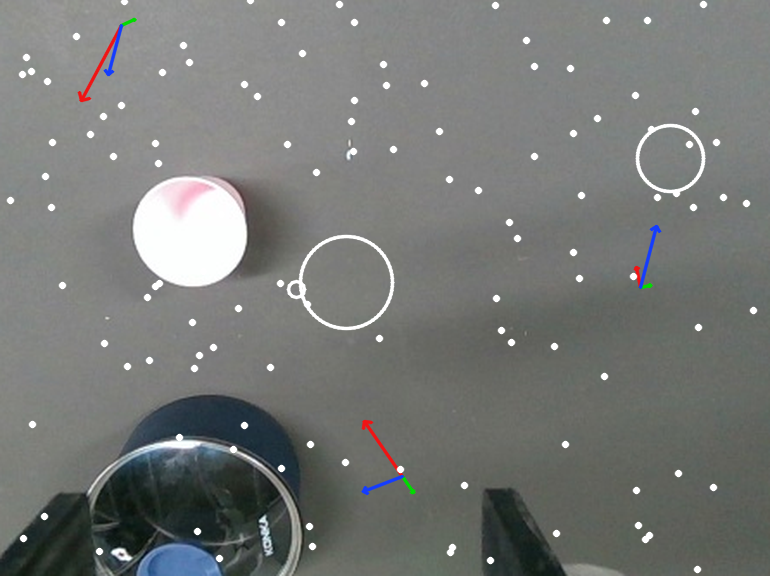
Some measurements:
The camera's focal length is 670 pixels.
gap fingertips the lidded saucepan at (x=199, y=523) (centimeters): 40.2
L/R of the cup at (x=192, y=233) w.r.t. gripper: left
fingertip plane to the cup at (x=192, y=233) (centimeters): 30.8
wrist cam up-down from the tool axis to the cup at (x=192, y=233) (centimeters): up: 6.8
